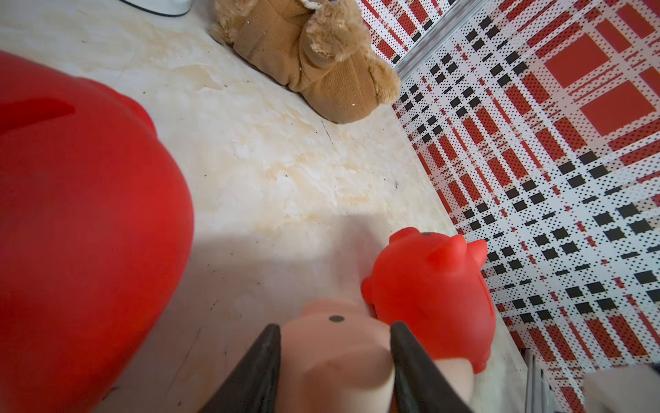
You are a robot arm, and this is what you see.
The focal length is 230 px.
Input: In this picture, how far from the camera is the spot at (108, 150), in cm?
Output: ~6.5 cm
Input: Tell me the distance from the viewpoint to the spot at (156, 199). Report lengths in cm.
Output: ~7.5 cm
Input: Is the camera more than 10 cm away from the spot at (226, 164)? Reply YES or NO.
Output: YES
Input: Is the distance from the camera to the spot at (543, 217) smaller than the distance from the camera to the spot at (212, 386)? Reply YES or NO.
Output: NO
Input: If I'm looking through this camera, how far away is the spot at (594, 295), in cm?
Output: ~46.8 cm
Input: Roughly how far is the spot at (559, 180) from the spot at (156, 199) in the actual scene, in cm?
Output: ~68.7 cm
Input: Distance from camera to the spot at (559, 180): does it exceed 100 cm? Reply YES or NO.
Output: NO
